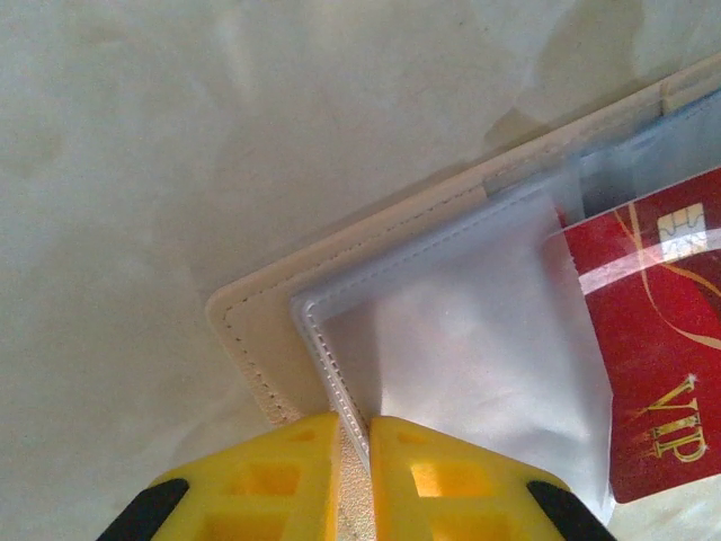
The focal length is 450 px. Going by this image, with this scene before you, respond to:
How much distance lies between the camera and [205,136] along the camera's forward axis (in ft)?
0.235

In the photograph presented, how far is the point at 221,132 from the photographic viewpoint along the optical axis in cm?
7.2

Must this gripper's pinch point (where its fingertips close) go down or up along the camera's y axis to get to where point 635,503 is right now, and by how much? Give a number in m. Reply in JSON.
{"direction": "down", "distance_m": 0.044}

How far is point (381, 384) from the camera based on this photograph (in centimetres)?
9.2

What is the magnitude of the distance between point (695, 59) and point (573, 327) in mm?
62

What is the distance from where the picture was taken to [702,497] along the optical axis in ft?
0.531

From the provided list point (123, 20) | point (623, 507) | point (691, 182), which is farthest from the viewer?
point (623, 507)

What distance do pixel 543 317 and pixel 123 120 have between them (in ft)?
0.286

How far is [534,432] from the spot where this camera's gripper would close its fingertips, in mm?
43

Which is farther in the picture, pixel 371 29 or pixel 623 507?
pixel 623 507

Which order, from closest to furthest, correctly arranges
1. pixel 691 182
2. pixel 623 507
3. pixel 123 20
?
pixel 123 20 < pixel 691 182 < pixel 623 507

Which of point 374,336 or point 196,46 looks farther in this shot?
point 374,336

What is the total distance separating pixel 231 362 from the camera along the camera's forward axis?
0.087 meters

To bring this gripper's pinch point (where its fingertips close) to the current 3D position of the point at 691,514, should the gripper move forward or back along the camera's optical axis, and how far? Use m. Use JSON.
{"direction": "forward", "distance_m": 0.071}

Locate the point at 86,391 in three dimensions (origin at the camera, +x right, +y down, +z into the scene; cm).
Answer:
(-4.9, 2.2, 8.1)

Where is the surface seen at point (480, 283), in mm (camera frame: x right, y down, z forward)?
(26, 2, 89)

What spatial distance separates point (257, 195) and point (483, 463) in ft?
0.190

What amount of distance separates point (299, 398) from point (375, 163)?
2.01 inches

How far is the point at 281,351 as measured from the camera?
8.9 cm

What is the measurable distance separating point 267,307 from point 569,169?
0.223 feet

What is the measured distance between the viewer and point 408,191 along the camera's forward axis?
8.5 centimetres

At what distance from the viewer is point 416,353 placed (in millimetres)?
91

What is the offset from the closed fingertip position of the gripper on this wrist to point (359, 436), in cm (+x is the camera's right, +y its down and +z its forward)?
(0.1, 0.2, 0.4)

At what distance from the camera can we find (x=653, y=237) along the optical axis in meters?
0.089

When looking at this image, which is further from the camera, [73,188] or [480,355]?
[480,355]

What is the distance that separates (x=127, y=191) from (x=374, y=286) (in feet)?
0.151

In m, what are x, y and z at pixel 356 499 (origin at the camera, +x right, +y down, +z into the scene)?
(0.001, 0.055, 0.108)
